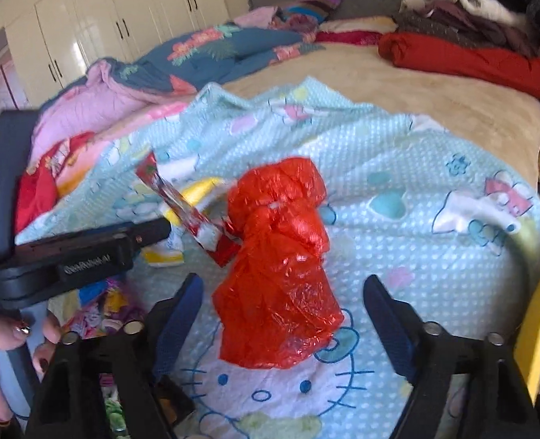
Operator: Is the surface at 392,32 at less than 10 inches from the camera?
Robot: no
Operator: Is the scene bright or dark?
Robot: Bright, evenly lit
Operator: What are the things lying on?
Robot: Bed
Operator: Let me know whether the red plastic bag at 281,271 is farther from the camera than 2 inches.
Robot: yes
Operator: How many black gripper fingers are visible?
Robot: Two
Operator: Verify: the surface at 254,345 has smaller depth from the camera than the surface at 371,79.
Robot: yes
